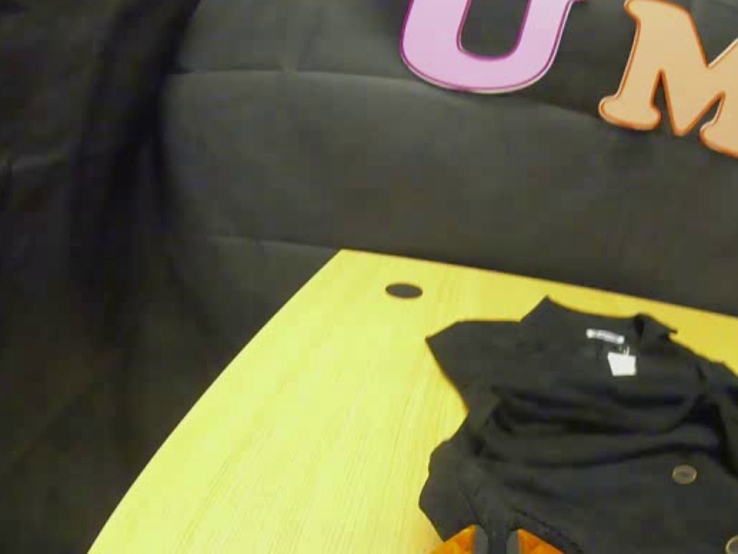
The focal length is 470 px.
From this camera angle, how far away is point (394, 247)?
0.802 m

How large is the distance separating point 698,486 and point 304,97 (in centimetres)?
81.7

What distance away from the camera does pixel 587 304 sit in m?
0.659

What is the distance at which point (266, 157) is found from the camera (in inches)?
30.81

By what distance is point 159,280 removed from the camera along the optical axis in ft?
2.746

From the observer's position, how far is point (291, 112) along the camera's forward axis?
74.7 cm

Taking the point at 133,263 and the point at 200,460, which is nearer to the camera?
the point at 200,460

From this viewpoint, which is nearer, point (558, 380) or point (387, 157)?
point (558, 380)

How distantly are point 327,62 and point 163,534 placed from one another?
2.509 feet

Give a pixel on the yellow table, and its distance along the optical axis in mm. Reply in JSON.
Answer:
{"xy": [261, 466], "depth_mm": 304}

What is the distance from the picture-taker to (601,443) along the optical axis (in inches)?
11.74

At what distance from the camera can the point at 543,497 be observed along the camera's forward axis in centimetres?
25.8

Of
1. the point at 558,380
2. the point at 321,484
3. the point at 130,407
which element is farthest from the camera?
the point at 130,407

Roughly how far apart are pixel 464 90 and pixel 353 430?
1.983 feet

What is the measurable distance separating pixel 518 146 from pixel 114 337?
30.21 inches

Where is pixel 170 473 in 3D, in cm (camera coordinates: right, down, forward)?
(-16.0, 15.2, 28.9)

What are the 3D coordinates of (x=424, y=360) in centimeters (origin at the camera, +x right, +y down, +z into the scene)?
(5.6, 9.7, 45.5)

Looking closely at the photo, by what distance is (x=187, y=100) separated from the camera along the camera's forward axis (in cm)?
77.4

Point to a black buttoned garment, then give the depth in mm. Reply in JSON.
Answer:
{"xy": [618, 451], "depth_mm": 285}
